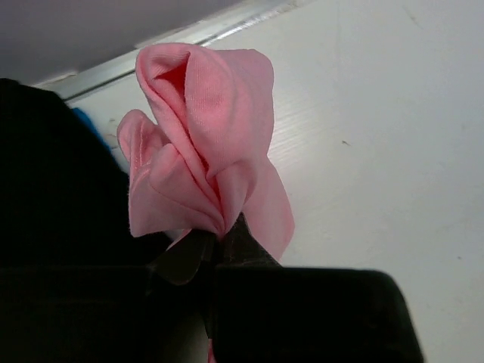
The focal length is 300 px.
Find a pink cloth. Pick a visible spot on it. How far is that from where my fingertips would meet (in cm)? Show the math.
Where the fingertips would meet: pixel (225, 217), depth ≈ 14.9 cm
Pink cloth: pixel (204, 144), depth ≈ 10.8 cm
Ahead = object depth − fingertip depth = 10.8 − 14.9 = -4.1 cm
Right of the fingertips ≈ -0.6 cm
Down from the fingertips ≈ -3.1 cm
Distance = √(ahead² + right² + down²) = √((-4.1)² + (-0.6)² + (-3.1)²) = 5.2 cm
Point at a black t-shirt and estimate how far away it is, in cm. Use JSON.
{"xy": [53, 174], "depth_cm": 26.5}
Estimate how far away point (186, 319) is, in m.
0.06
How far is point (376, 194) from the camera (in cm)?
35.2
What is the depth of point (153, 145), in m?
0.12
